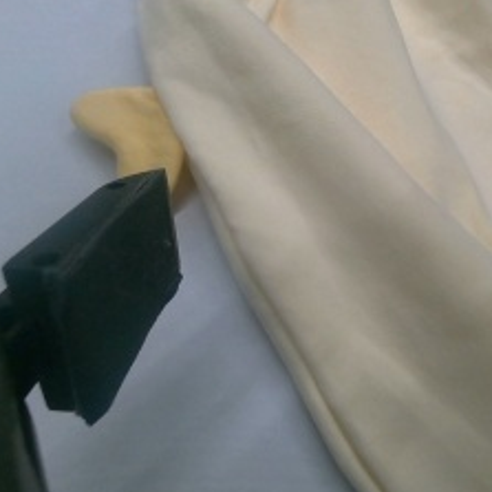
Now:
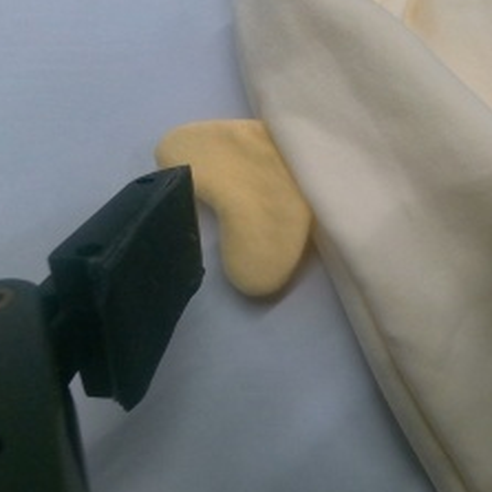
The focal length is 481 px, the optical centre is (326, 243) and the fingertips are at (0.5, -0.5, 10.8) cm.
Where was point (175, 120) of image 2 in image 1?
[87, 88]
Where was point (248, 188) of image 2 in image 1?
[138, 134]
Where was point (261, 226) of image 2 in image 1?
[146, 160]
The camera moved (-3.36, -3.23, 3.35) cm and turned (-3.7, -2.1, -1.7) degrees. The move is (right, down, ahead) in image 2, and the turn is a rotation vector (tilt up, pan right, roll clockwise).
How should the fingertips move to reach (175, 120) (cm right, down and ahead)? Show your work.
Match in image 1: (87, 88)
Lens distortion: small
Corrected for the turn = (87, 88) rotated by (3.7, 2.1, 1.7) degrees = (108, 49)
Parallax in y = 49 - 120 = -71 px
Pixels from centre = 49 - 243 = -194 px
Depth = (focal length × move down - pixels from centre × move ahead) / parallax = (481 × (-3.23) - (-194) × 3.35) / (-71) = (-1553.63 - (-649.9)) / (-71) = -903.73 / (-71) = 12.7 cm
Right of the camera = (x - centre x) × depth / focal length = (175 - 326) × 12.7 / 481 = -4.0 cm
Down from the camera = (y - centre y) × depth / focal length = (120 - 243) × 12.7 / 481 = -3.2 cm
Offset = (right, down, depth) - fingertips = (-4.0, -3.2, 12.7) - (0.5, -0.5, 10.8) = (-4.5, -2.7, 1.9) cm
Would closing now pinch that exact spot? no
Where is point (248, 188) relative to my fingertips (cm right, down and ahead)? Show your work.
Match in image 1: (138, 134)
Lens distortion: small
Corrected for the turn = (138, 134) rotated by (3.7, 2.1, 1.7) degrees = (159, 97)
Parallax in y = 97 - 188 = -91 px
Pixels from centre = 97 - 243 = -146 px
Depth = (focal length × move down - pixels from centre × move ahead) / parallax = (481 × (-3.23) - (-146) × 3.35) / (-91) = (-1553.63 - (-489.1)) / (-91) = -1064.53 / (-91) = 11.7 cm
Right of the camera = (x - centre x) × depth / focal length = (248 - 326) × 11.7 / 481 = -1.9 cm
Down from the camera = (y - centre y) × depth / focal length = (188 - 243) × 11.7 / 481 = -1.3 cm
Offset = (right, down, depth) - fingertips = (-1.9, -1.3, 11.7) - (0.5, -0.5, 10.8) = (-2.4, -0.8, 0.9) cm
Would closing now pinch that exact spot? maybe
